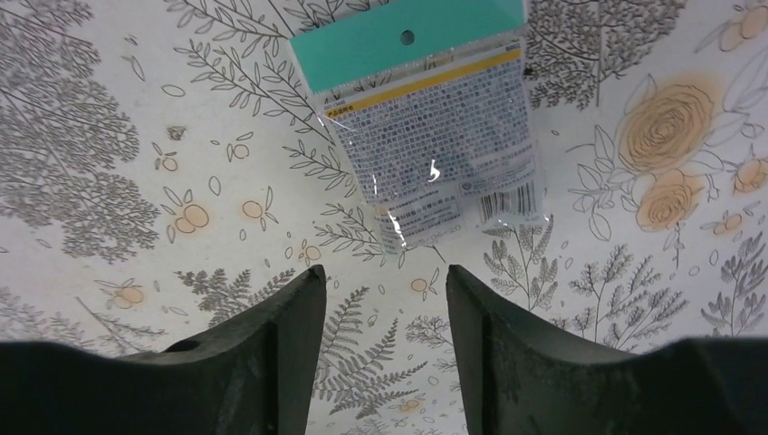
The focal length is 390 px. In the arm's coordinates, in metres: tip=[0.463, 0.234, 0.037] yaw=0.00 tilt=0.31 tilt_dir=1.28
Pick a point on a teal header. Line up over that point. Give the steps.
Teal header: pixel (356, 47)
Spot straight below the gripper: (380, 231)
Gap right in the image ≈ -0.007 m
Gap up in the image ≈ 0.075 m
Image right, in the arm's axes = (cos(yaw), sin(yaw)) = (cos(0.00), sin(0.00)) = (1.000, 0.000)
Image up, in the arm's axes = (-sin(yaw), cos(yaw)) = (0.000, 1.000)
Move = gap right × image right + gap up × image up = -0.007 × (1.000, 0.000) + 0.075 × (0.000, 1.000) = (-0.007, 0.075) m
New position = tip + move = (0.463, 0.234) + (-0.007, 0.075) = (0.456, 0.309) m
Distance to move = √((-0.007)² + 0.075²) = 0.075 m
Already lined up (within 0.02 m)? 0.075 ≥ 0.02, so no
